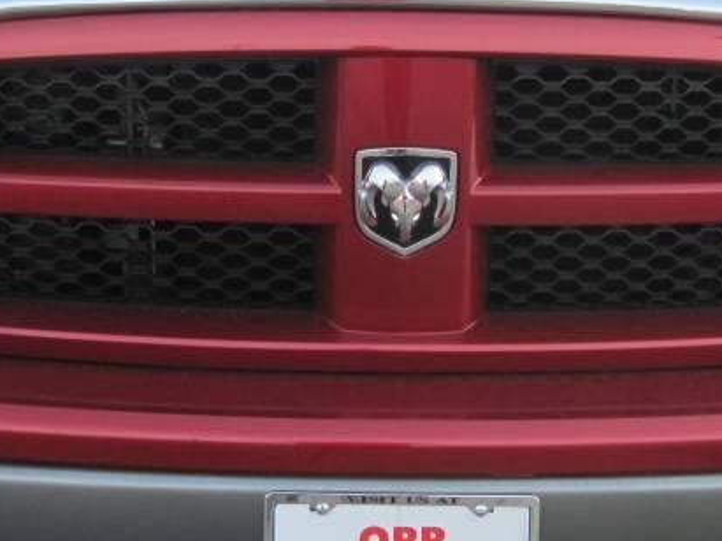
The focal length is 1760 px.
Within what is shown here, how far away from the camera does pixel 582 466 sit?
6.59 ft

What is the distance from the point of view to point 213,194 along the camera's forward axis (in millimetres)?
2080

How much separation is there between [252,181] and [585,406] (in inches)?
18.7

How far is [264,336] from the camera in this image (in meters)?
2.13

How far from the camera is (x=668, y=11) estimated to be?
2086mm

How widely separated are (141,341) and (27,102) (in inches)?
13.0

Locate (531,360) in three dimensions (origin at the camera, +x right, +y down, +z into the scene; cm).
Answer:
(21, 11, 212)

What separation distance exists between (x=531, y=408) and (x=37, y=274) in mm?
651

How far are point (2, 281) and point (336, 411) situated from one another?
489 mm

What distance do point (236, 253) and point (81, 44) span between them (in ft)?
1.08

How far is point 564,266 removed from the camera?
222 centimetres

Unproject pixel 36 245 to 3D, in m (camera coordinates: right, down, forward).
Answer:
(-0.41, -0.03, 2.23)

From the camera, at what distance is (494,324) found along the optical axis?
2172mm

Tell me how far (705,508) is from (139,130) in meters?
0.82

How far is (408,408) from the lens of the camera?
6.79 feet

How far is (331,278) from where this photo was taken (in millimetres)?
2112

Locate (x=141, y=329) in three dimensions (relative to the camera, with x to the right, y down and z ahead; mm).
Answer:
(-268, 71, 2157)

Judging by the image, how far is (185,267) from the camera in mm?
2217
